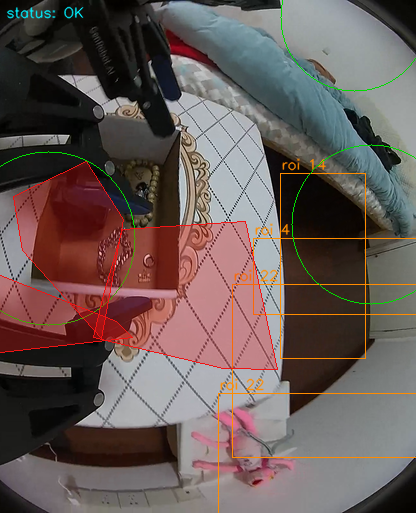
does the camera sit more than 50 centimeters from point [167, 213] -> no
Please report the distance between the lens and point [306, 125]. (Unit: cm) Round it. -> 39
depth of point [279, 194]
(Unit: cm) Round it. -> 102
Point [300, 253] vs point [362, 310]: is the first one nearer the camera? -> yes
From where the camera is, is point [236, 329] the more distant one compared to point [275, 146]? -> no
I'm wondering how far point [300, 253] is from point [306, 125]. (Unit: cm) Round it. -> 74
